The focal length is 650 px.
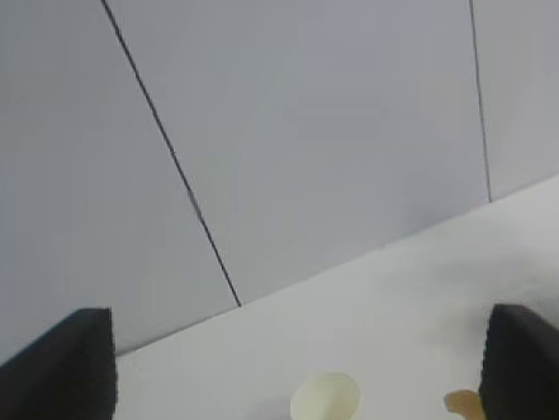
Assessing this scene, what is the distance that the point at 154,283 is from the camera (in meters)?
0.852

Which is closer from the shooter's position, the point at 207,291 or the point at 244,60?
the point at 244,60

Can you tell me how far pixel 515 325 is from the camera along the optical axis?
0.354 feet

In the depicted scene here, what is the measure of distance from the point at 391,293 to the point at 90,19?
1.521 feet

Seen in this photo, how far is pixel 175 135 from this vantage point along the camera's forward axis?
29.23 inches

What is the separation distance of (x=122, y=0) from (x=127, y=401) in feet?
1.566

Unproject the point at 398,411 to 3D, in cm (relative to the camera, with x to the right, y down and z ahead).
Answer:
(12.3, 20.8, 67.8)

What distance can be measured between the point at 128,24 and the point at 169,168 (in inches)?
6.75

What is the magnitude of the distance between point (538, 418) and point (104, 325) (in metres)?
0.073

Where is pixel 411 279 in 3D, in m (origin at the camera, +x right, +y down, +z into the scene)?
(0.166, 0.088, 0.818)

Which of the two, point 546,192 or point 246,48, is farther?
point 546,192

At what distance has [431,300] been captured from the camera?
778mm

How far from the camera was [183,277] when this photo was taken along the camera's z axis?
85.5 centimetres

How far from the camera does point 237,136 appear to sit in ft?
2.502

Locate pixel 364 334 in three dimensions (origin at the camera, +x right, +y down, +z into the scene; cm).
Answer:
(10.0, 14.6, 77.2)

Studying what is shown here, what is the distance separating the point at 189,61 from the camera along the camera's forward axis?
70.2cm

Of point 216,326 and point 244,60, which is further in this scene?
point 216,326

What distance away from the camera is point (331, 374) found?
652 millimetres

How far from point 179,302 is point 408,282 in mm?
302

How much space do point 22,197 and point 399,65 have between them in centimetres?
45.8

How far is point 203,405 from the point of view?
0.784m
